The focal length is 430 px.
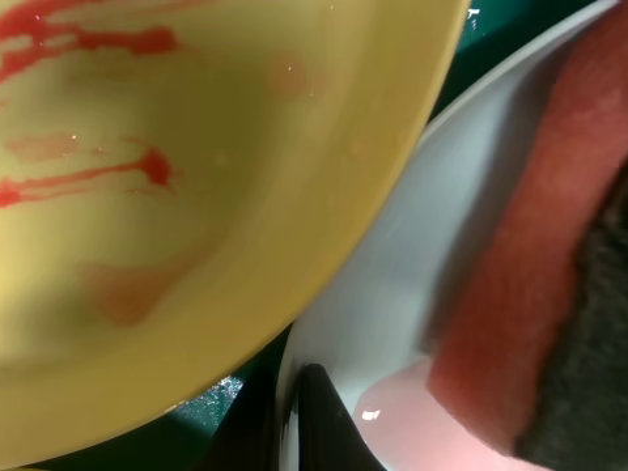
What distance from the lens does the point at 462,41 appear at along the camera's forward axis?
82 millimetres

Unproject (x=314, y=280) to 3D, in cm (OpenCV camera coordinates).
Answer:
(0.0, 0.9, 8.6)

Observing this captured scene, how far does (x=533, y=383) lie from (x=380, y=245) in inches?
1.62

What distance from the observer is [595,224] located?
79mm

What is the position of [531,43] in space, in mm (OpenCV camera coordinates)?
(42, -37, 85)

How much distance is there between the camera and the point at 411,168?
88mm

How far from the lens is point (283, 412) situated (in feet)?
0.299

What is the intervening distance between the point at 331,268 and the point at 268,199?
0.061ft

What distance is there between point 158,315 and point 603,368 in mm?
85

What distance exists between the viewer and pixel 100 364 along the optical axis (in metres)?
0.085

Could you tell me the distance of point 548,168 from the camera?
88mm

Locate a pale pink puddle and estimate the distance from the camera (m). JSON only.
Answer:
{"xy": [390, 401], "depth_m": 0.107}

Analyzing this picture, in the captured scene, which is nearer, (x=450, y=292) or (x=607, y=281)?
(x=607, y=281)

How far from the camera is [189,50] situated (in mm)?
67

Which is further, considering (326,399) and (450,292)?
(450,292)

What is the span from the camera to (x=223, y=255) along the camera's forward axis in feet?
0.278

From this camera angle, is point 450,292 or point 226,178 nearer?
point 226,178

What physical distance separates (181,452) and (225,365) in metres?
0.035
